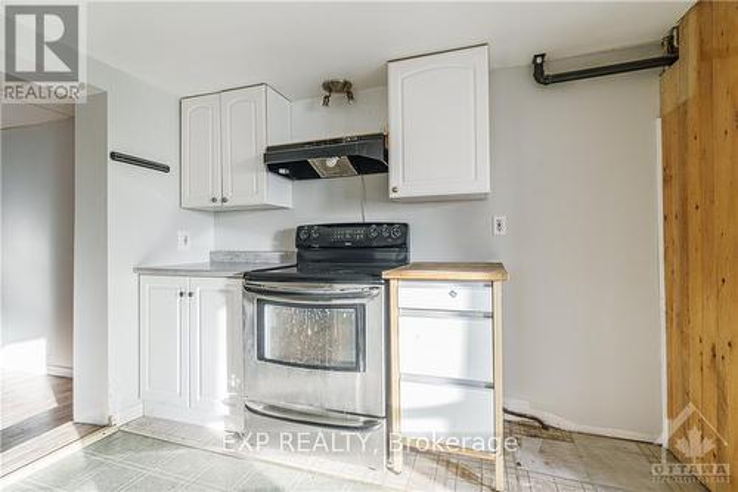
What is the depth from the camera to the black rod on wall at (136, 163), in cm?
222.7
